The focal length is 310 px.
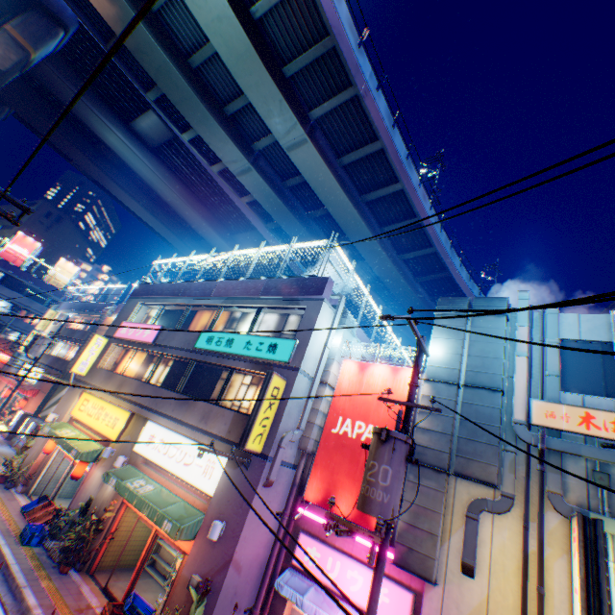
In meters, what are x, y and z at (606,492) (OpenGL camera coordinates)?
(6.83, -4.22, -7.01)

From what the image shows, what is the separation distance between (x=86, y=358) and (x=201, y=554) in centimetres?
1458

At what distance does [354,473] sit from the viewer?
9742mm

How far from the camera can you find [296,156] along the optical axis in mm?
20531

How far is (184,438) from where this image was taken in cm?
1210

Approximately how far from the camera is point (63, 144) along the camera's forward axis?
96.9 ft

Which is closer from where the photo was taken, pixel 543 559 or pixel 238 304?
pixel 543 559

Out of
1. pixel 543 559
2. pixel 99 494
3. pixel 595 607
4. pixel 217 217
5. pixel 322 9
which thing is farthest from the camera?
pixel 217 217

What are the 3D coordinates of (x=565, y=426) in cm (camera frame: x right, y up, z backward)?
(655, -301, -780)

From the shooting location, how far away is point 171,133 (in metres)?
25.9

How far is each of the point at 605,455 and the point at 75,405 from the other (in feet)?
74.9

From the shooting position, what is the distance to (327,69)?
17.0 meters

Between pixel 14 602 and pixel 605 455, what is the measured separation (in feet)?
53.9

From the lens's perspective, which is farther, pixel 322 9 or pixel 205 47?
pixel 205 47

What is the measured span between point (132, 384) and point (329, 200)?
17552 mm

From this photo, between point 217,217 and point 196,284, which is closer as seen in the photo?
point 196,284

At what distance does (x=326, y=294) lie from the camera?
1258 cm

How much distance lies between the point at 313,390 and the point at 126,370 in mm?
12553

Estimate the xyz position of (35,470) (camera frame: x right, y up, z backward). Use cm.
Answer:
(-1437, -859, -1622)

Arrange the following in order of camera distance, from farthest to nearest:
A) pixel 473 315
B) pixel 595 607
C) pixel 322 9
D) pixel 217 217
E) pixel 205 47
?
1. pixel 217 217
2. pixel 205 47
3. pixel 322 9
4. pixel 595 607
5. pixel 473 315

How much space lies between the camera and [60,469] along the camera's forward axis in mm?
16781

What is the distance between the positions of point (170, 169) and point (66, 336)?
1956 cm

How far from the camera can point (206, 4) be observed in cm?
1471
